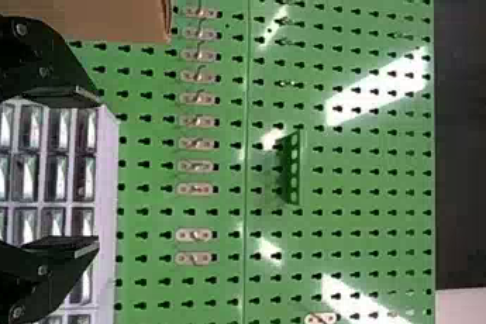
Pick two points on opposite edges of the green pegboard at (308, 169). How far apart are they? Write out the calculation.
Real size ~ 84.8 cm
Opposite edges: (120, 169), (433, 169)
Size in the image = 433 - 120 = 313 px
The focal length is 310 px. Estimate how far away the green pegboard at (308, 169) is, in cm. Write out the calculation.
Distance = focal length * real size / size in the image = 310 * 84.8 / 313 = 84.0 cm
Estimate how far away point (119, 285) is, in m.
0.72
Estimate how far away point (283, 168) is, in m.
0.79
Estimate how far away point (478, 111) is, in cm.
97.8
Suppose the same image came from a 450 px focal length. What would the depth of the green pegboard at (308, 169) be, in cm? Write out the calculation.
Distance = focal length * real size / size in the image = 450 * 84.8 / 313 = 121.9 cm
